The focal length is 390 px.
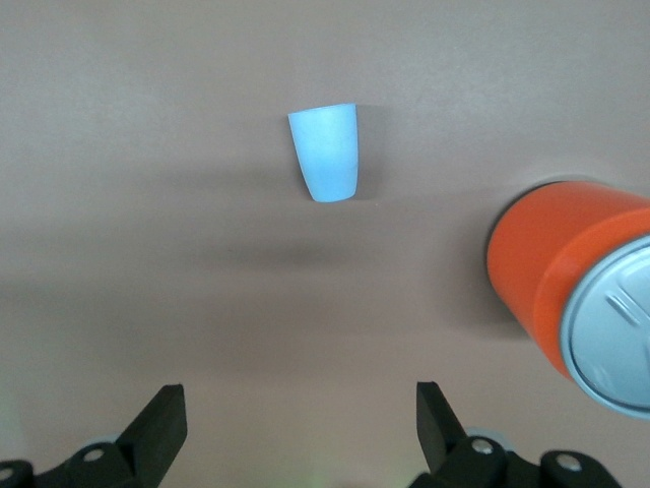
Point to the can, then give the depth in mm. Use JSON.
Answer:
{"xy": [570, 295], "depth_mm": 313}

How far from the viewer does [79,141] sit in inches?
21.26

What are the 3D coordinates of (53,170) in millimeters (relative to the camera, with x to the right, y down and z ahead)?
(-393, -108, 558)

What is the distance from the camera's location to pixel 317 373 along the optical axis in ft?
1.954

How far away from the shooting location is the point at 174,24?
47.8cm

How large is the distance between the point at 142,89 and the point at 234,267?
26.3 centimetres

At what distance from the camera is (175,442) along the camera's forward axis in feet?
0.456

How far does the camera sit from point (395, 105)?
471 mm

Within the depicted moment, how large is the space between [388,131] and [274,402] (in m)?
0.442

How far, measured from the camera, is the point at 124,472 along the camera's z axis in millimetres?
96

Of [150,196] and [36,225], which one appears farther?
[36,225]

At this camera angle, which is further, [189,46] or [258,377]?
[258,377]

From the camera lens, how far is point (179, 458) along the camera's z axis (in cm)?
68.7

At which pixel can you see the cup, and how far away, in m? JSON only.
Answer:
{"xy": [325, 151], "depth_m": 0.426}

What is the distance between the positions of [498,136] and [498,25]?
120 millimetres

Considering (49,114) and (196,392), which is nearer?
(49,114)

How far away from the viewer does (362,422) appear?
611 millimetres

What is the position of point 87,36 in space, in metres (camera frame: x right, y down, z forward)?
(-0.306, -0.267, 0.496)

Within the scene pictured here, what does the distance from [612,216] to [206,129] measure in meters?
0.455
